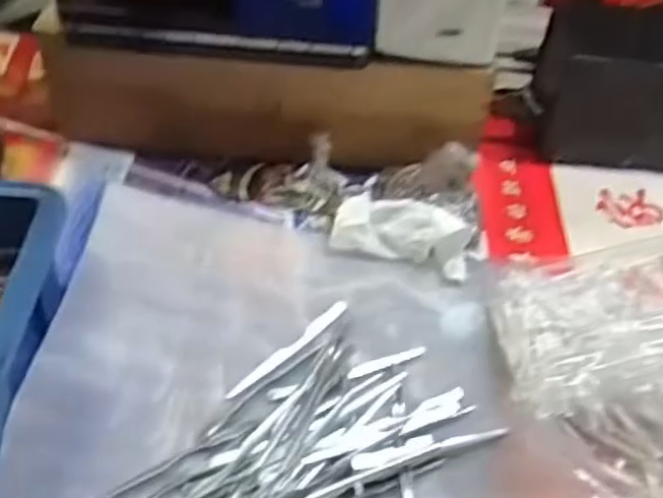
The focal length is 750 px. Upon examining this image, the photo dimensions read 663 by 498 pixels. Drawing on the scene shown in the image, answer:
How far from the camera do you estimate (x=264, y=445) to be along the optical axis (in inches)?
16.53

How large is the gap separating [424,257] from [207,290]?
0.157 metres

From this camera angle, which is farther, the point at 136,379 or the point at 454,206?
the point at 454,206

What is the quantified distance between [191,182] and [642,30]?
1.316ft

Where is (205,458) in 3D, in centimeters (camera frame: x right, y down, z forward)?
(-7.1, 11.9, 41.9)

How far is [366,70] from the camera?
0.570 meters

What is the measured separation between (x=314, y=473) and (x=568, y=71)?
403 millimetres

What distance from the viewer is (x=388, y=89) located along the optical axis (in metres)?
0.572

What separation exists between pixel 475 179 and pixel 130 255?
28.7cm

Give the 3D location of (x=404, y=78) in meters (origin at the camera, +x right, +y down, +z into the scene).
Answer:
(0.055, -0.127, 0.568)

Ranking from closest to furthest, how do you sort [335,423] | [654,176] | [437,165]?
[335,423]
[437,165]
[654,176]

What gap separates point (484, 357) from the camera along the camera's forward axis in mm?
489

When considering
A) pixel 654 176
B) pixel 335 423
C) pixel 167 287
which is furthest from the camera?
pixel 654 176

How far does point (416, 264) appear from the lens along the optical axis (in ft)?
1.807

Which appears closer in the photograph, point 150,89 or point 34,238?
point 34,238

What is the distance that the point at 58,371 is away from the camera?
449 millimetres

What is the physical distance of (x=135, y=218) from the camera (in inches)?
21.22

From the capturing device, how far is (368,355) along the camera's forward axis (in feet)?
1.569

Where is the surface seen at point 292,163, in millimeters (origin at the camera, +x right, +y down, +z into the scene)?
(-31, -70, 620)

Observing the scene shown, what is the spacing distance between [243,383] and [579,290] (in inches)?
9.05

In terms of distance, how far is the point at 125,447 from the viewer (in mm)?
426

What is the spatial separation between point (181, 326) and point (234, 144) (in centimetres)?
19.0

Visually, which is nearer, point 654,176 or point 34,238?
point 34,238
